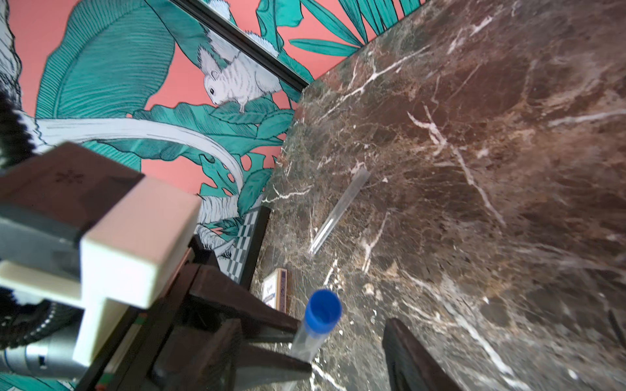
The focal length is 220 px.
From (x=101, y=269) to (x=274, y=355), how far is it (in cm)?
9.4

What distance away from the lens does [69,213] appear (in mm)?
57

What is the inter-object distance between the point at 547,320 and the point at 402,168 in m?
0.164

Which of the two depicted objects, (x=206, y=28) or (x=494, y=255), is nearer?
(x=494, y=255)

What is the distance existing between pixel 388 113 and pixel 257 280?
0.407 metres

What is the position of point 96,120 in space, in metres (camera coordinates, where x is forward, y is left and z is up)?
(0.504, 0.492, 0.172)

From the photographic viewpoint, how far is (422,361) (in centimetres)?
6.6

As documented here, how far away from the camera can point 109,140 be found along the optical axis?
51.9 cm

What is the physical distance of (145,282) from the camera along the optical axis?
2.46 inches

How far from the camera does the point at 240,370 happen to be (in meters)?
0.112

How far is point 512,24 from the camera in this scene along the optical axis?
20.1 centimetres

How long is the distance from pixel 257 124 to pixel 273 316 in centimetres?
62.6

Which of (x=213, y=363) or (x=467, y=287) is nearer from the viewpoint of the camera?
(x=213, y=363)

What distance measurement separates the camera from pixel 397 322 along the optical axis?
0.277 ft

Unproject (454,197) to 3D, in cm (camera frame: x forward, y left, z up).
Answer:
(19.5, -12.8, 0.3)

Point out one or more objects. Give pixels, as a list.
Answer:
- stopper (323, 311)

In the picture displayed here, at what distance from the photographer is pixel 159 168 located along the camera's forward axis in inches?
22.51

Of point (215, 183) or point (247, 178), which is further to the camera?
point (247, 178)
